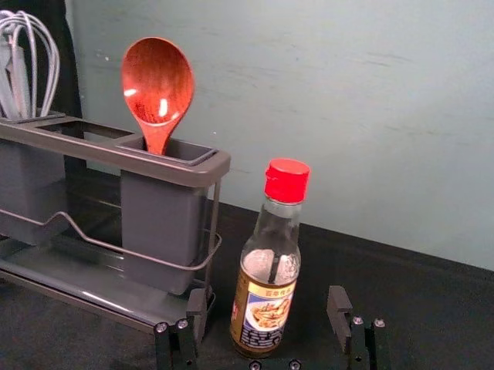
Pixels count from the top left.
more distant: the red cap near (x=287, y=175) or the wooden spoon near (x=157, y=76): the wooden spoon
